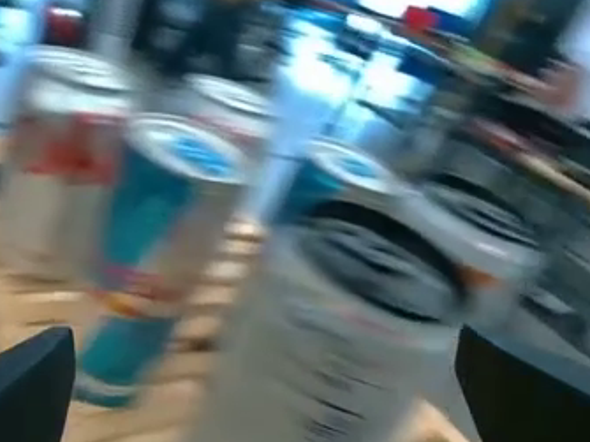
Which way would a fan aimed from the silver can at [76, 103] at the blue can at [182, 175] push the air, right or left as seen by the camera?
right
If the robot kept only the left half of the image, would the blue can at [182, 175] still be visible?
yes
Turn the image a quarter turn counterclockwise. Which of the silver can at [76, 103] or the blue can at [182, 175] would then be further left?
the silver can
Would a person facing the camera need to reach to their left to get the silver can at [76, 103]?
no
